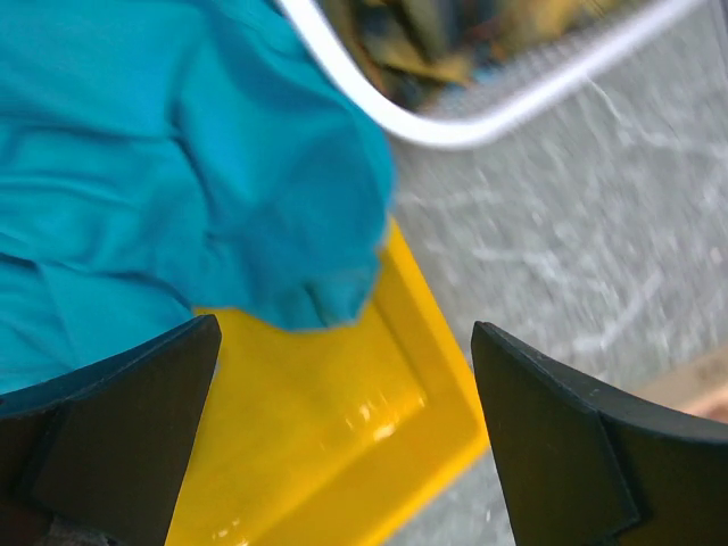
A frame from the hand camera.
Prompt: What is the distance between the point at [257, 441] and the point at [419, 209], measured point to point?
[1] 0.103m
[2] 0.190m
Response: [2]

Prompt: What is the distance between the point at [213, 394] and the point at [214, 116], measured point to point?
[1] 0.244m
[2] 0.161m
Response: [2]

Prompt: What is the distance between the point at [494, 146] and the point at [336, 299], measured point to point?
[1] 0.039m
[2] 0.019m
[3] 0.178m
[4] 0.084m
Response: [3]

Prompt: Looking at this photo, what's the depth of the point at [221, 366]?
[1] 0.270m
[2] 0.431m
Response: [1]

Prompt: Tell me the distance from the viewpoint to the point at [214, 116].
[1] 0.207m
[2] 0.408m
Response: [1]

